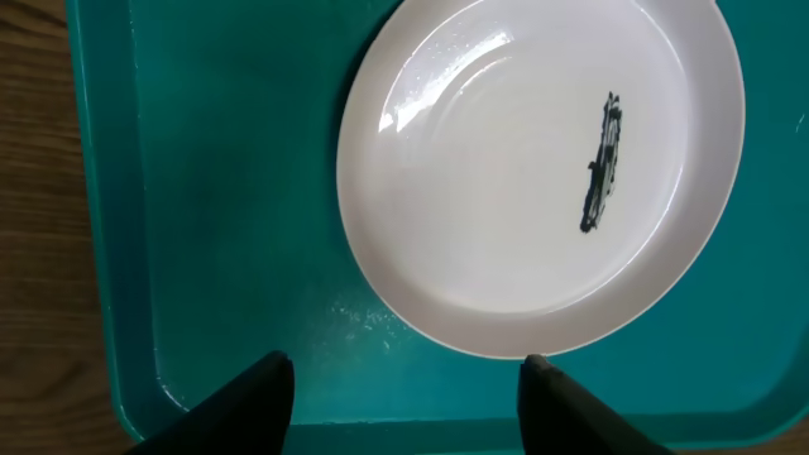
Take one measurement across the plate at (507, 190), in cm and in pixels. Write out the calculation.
Real size ≈ 18.8 cm
Opposite edges: (336, 180), (735, 180)
Size in pixels = 735 - 336 = 399 px
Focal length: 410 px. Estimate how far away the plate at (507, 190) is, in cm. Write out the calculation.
Distance = focal length × real size / size in pixels = 410 × 18.8 / 399 = 19.3 cm
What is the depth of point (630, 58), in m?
0.18
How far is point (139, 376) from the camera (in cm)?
19.2
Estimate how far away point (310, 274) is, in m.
0.20
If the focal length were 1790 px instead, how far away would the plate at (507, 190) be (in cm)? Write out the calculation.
Distance = focal length × real size / size in pixels = 1790 × 18.8 / 399 = 84.3 cm
